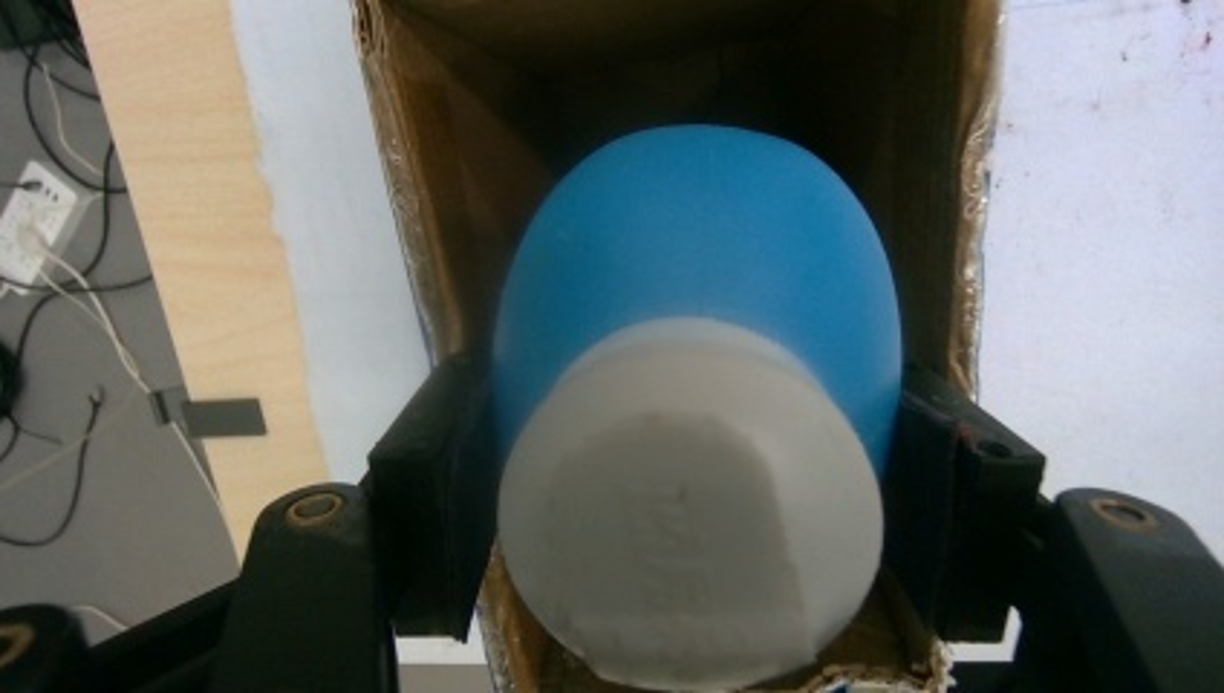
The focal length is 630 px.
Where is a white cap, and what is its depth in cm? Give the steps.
Location: (691, 515)
Edge pixels: (561, 383), (822, 645)
Size in pixels = √((822 − 561)² + (645 − 383)²) = 370 px
Real size ≈ 3.5 cm
Depth = focal length × real size ÷ size in pixels = 630 × 3.5 ÷ 370 = 6.0 cm
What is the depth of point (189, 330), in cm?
30.5
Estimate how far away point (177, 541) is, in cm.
100.6
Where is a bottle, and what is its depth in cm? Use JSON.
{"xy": [700, 336], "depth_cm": 6.3}
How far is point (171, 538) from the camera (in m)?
1.006
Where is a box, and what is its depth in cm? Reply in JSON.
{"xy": [512, 79], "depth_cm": 18.0}
